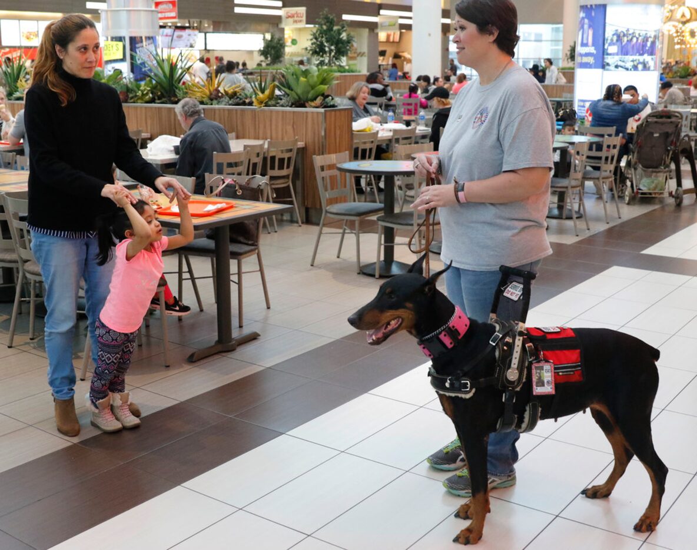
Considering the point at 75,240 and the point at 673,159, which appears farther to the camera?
the point at 673,159

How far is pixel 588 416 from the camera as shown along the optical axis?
3482mm

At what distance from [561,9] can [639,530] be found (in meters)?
29.4

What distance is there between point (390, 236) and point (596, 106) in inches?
191

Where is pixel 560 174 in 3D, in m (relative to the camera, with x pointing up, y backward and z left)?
(1.09, -8.51, -2.29)

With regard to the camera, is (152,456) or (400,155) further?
(400,155)

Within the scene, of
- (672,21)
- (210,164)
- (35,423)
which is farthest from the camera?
(672,21)

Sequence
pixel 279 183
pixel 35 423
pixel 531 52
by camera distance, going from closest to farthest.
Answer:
pixel 35 423, pixel 279 183, pixel 531 52

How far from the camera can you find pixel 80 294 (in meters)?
5.35

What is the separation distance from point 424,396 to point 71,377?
1.59m

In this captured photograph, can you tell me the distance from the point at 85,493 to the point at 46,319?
30.8 inches

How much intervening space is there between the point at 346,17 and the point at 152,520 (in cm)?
2688

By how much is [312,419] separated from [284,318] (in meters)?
1.55

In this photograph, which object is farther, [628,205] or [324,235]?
[628,205]

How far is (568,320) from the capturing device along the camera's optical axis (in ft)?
16.1

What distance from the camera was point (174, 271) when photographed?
226 inches

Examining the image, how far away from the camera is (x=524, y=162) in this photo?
236 cm

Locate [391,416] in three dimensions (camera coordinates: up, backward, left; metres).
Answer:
(-0.63, -3.53, -0.19)

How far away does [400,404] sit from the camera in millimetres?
3656

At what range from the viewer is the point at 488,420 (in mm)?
2395

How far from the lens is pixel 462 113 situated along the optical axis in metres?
2.57

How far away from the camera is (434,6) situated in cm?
1844

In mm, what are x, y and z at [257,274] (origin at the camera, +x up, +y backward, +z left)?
(2, -6117, 705)
